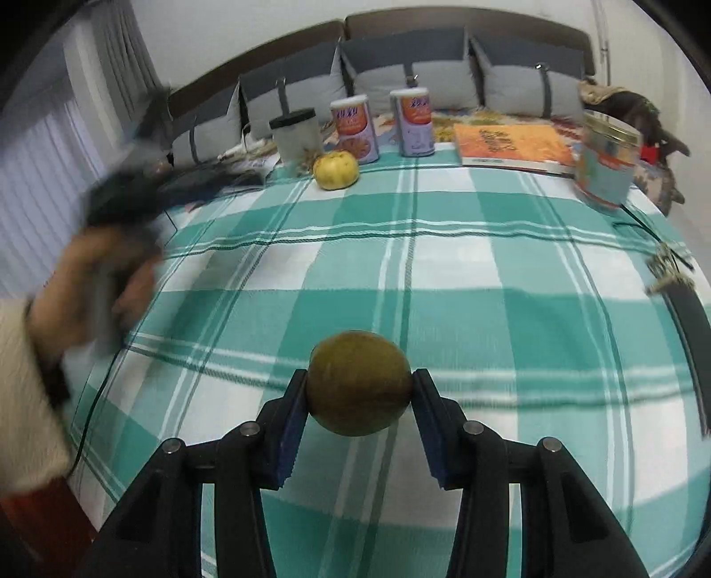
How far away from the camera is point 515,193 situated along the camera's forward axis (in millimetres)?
286

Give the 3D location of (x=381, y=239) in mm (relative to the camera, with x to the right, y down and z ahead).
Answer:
(22, -68, 276)

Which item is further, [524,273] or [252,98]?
[252,98]

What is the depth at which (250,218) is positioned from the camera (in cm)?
38.3

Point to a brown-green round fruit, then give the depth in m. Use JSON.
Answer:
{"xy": [358, 382], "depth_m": 0.104}

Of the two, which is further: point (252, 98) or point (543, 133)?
point (252, 98)

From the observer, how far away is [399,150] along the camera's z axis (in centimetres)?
41.7

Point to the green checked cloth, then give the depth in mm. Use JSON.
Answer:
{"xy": [489, 320], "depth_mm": 187}

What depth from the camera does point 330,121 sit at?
104.0 centimetres

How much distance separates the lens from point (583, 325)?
0.161 metres

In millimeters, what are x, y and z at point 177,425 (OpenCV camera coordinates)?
(-159, 104, 182)

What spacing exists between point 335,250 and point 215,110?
1.498m

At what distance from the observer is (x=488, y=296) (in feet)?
0.660

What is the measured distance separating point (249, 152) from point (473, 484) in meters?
1.339

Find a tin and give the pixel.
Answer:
[609, 165]

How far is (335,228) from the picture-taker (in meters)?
0.308

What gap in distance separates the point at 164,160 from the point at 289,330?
69.13 inches

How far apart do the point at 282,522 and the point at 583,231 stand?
1.250 ft

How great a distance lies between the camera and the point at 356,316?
218 millimetres

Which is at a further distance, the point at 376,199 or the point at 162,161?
the point at 162,161
